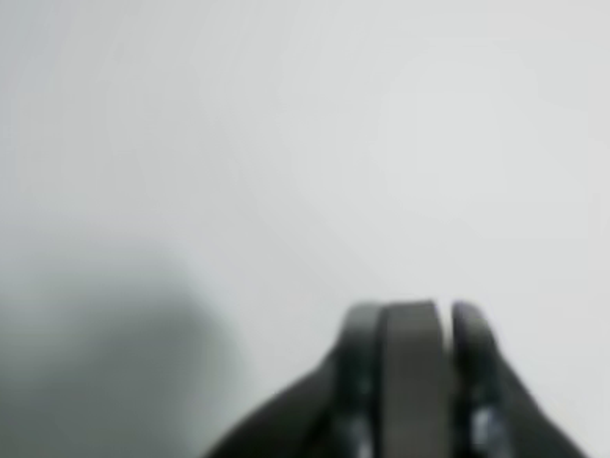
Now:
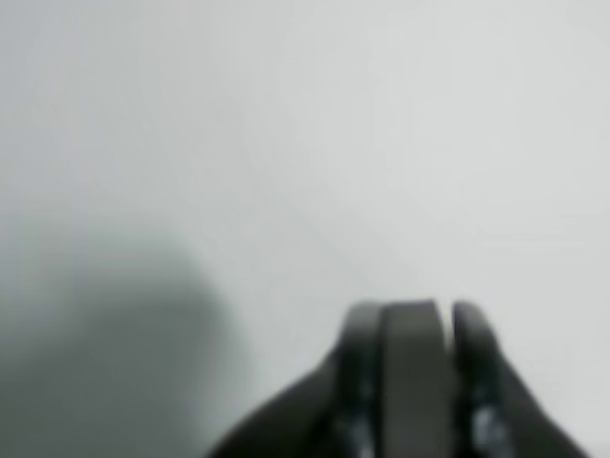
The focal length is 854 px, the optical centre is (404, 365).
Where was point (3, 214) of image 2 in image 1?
[5, 248]
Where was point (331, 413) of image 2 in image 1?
on the gripper
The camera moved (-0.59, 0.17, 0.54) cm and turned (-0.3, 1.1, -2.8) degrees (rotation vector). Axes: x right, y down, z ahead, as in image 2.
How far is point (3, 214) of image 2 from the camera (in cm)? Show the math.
Same point in image 1: (5, 248)
Lens distortion: small
Corrected for the turn = (5, 248) rotated by (0.3, -1.1, 2.8) degrees = (-9, 222)
Disparity in x = -9 - 3 = -12 px
Pixels from centre = -9 - 404 = -413 px
Depth = (focal length × move right - pixels from centre × move ahead) / disparity = (854 × (-0.59) - (-413) × 0.54) / (-12) = (-503.86 - (-223.02)) / (-12) = -280.84 / (-12) = 23.4 cm
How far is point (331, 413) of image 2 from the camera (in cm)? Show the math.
Same point in image 1: it moves with the camera, so can't triangulate
Depth by eye ≈ 9.6 cm
